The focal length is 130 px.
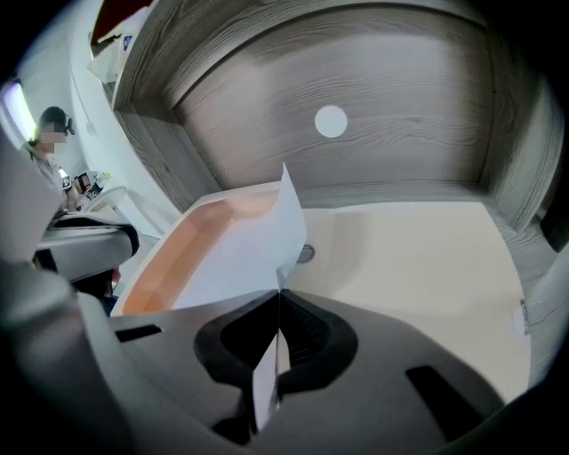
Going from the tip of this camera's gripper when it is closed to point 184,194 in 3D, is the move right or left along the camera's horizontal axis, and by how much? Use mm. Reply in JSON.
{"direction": "left", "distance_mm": 216}

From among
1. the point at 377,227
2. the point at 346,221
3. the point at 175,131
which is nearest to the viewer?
the point at 377,227

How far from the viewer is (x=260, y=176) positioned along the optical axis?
0.283 m

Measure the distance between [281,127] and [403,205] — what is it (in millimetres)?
221

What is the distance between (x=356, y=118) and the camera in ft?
0.496

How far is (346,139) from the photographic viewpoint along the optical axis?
179 millimetres

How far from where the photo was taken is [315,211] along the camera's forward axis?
206 millimetres

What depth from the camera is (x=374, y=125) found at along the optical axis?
0.148 meters

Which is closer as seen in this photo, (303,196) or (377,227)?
(377,227)

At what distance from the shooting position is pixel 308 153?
21.6 centimetres

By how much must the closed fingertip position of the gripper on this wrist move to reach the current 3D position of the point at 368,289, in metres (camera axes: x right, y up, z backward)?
(0.087, -0.008, -0.002)

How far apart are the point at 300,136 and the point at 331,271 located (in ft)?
0.684

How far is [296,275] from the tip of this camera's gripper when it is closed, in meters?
0.042

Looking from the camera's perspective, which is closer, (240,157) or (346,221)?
(346,221)

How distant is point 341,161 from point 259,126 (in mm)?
156

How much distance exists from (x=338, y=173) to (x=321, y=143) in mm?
62

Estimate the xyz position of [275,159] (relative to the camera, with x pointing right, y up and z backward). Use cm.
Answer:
(-1.7, 12.6, -24.5)

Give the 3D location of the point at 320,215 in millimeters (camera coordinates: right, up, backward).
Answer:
(54, 14, -195)

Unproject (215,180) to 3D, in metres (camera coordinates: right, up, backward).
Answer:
(-0.185, 0.119, -0.332)

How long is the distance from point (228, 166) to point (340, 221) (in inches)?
10.80

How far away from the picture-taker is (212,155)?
278 millimetres

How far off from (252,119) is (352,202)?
22.0 centimetres

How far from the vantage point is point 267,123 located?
0.197 metres

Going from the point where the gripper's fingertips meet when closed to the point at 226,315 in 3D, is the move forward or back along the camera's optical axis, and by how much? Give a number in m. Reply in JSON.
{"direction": "back", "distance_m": 0.044}

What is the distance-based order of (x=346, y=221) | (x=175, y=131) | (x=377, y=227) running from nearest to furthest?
1. (x=377, y=227)
2. (x=346, y=221)
3. (x=175, y=131)

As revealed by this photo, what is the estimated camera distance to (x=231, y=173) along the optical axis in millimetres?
302

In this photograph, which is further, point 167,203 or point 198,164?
point 198,164
